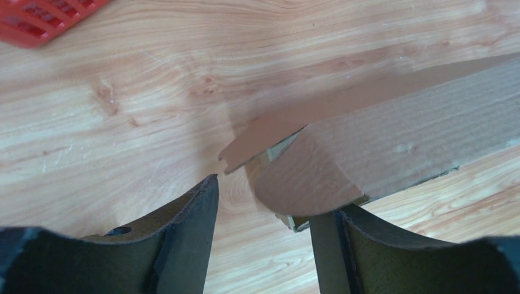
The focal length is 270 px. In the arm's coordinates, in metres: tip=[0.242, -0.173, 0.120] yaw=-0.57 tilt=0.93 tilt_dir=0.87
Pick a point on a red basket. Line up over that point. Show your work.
Red basket: at (35, 19)
Spot straight below the gripper: (262, 180)
Offset right in the picture ~ -0.154 m
Offset up in the picture ~ 0.108 m
Picture right, in the arm's axes = (cos(yaw), sin(yaw)) = (cos(-0.57), sin(-0.57)) = (0.842, -0.540)
Picture up, in the arm's axes = (-sin(yaw), cos(yaw)) = (0.540, 0.842)
Move = offset right * picture right + offset up * picture up = -0.154 * (0.842, -0.540) + 0.108 * (0.540, 0.842) = (-0.071, 0.174) m
Goal = tip + move = (0.242, -0.173) + (-0.071, 0.174) = (0.171, 0.001) m
Length of the move = sqrt((-0.071)**2 + 0.174**2) = 0.188 m
Lined up to begin with (within 0.02 m)? 0.188 >= 0.02, so no
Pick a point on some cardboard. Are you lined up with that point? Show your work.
Cardboard: at (392, 133)
Spot straight below the gripper: (262, 180)
Offset right in the picture ~ 0.054 m
Offset up in the picture ~ 0.025 m
Picture right, in the arm's axes = (cos(yaw), sin(yaw)) = (cos(-0.57), sin(-0.57)) = (0.842, -0.540)
Picture up, in the arm's axes = (-sin(yaw), cos(yaw)) = (0.540, 0.842)
Move = offset right * picture right + offset up * picture up = 0.054 * (0.842, -0.540) + 0.025 * (0.540, 0.842) = (0.059, -0.008) m
Goal = tip + move = (0.242, -0.173) + (0.059, -0.008) = (0.301, -0.181) m
Length of the move = sqrt(0.059**2 + (-0.008)**2) = 0.060 m
Lined up (within 0.02 m)? 0.060 >= 0.02, so no
